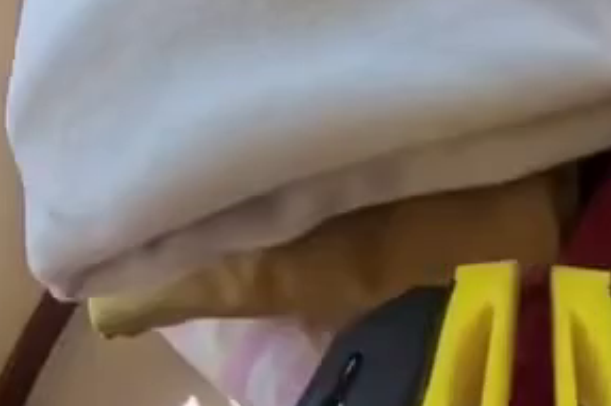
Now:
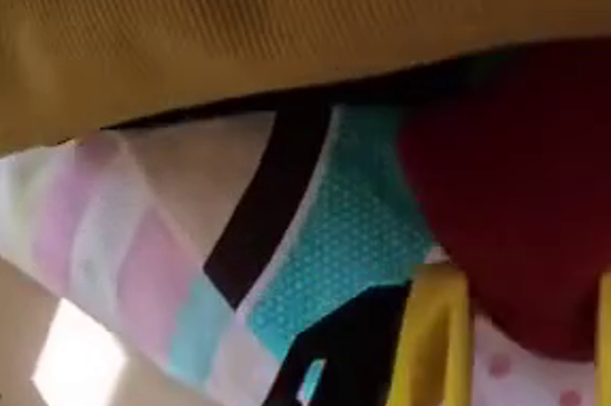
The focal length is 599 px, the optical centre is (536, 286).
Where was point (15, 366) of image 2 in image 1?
out of view
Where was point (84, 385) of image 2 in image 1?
out of view
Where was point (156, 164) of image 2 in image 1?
[312, 323]
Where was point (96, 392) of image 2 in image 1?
out of view
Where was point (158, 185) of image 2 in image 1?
[312, 335]
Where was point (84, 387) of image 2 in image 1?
out of view
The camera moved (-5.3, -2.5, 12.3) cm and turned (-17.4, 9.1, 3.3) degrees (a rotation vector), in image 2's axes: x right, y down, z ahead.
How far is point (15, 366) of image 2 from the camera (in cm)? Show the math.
Match in image 1: out of view, so can't triangulate
Depth ≈ 79.8 cm
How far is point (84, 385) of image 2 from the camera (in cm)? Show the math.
Match in image 1: out of view, so can't triangulate
Depth ≈ 81.4 cm
